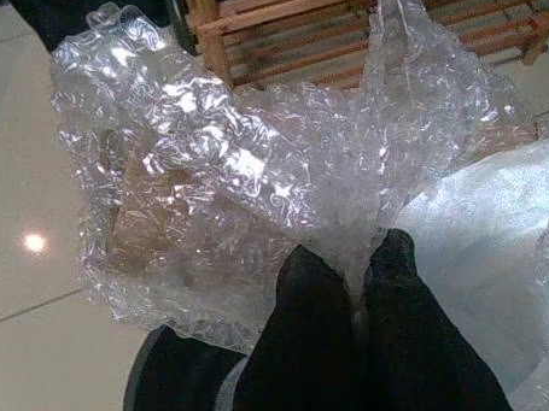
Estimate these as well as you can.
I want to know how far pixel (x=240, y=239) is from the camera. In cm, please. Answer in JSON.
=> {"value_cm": 11.2}
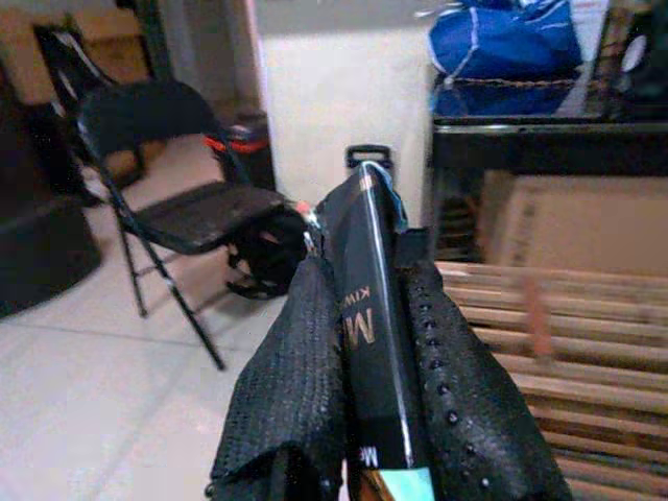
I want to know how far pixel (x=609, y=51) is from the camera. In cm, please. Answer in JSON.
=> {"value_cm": 109.4}
